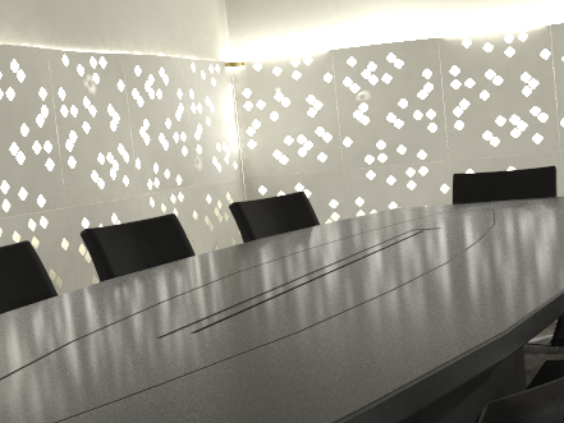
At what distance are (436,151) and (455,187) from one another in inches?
62.1

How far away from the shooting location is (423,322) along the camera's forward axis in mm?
1751

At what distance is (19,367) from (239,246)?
1.66 m

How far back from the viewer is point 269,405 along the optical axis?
1318mm

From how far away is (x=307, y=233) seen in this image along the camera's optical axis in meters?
3.58

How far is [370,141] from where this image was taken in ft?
20.2

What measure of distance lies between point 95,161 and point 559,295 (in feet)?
11.1

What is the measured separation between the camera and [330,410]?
1259 millimetres

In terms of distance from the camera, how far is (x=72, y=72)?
16.2 ft

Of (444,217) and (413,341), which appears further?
(444,217)

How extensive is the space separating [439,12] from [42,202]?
2472mm

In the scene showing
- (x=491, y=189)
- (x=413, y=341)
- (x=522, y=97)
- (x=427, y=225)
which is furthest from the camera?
(x=522, y=97)

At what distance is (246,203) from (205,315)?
1.94 meters

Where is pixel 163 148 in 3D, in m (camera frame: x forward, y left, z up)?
(5.61, 0.57, 0.30)

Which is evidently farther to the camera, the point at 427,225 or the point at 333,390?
the point at 427,225

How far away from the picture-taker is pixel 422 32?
20.1 feet

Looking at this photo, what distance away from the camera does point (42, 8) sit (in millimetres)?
4851

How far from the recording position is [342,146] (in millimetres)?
6204

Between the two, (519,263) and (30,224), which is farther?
(30,224)

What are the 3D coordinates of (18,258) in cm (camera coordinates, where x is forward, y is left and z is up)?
(301, 67, -12)

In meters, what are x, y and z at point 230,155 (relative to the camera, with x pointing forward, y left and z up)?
(6.28, 0.27, 0.31)

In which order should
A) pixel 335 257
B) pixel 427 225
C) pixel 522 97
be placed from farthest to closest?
pixel 522 97
pixel 427 225
pixel 335 257

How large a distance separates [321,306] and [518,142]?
399 cm
